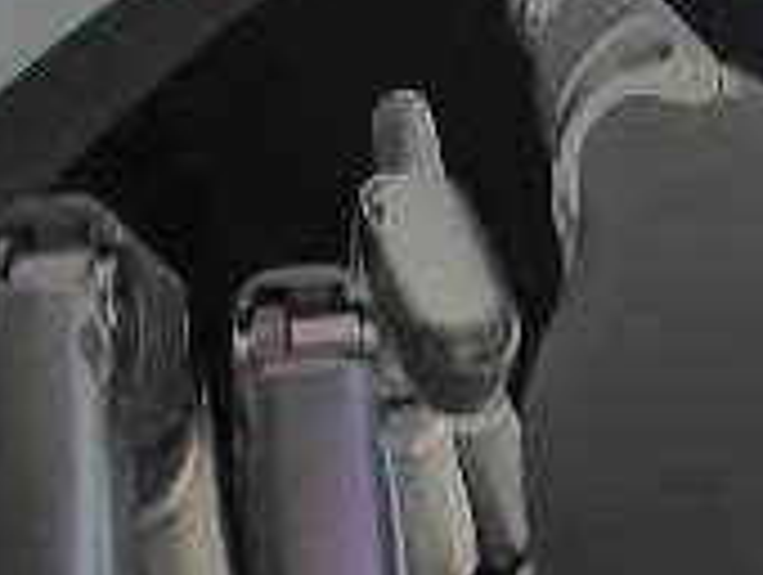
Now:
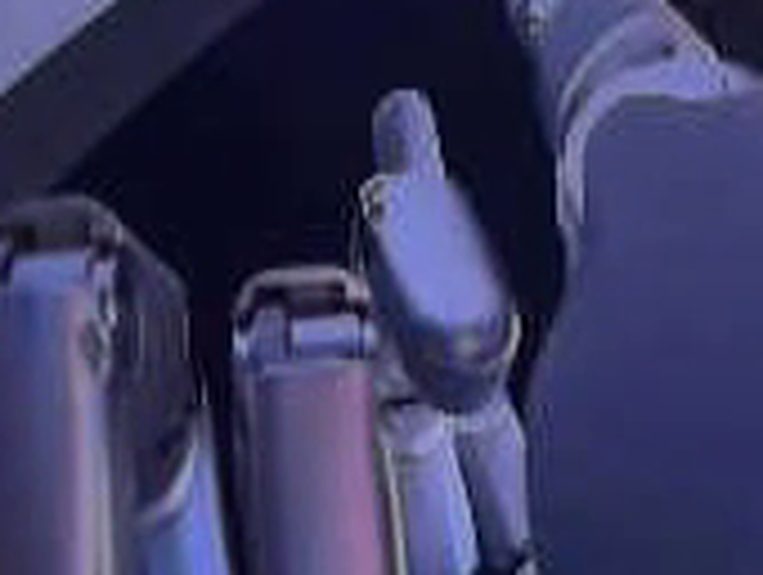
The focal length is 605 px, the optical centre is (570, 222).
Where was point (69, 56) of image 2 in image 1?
[62, 56]
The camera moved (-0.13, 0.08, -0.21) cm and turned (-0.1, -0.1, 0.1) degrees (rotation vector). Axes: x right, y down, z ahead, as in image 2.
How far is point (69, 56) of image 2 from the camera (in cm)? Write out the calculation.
Match in image 1: (62, 56)
Lens distortion: too large to triangulate
Depth by eye ~ 19.3 cm
